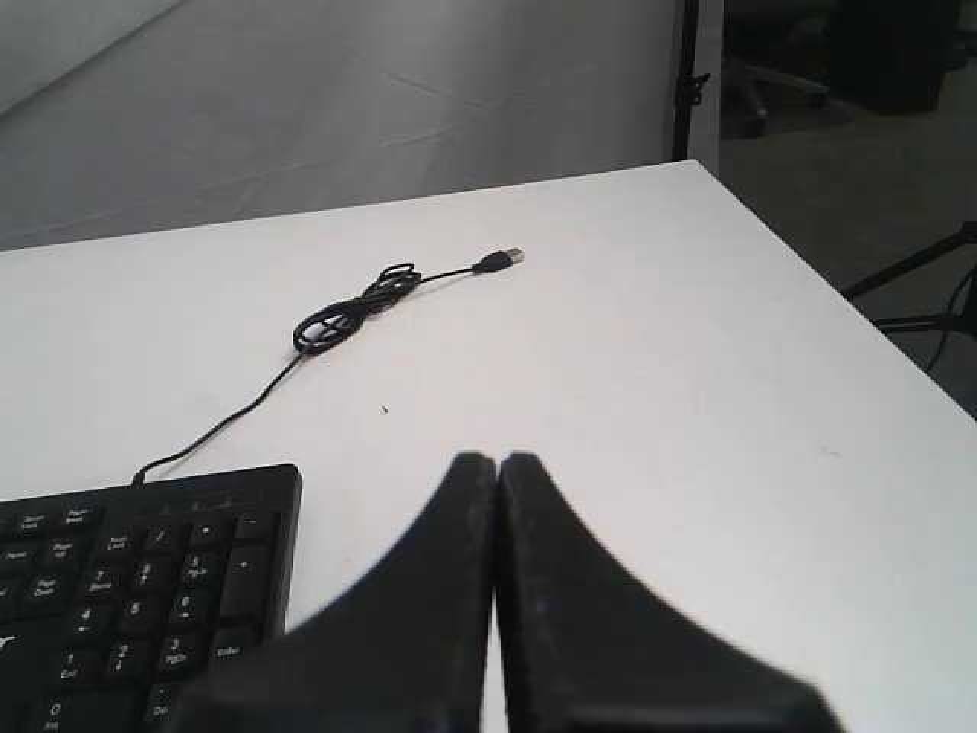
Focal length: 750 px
end effector to the keyboard seen at (136, 596) axial (inches)	5
the keyboard seen at (136, 596) side-to-side offset (inches; count right as positive)	-5
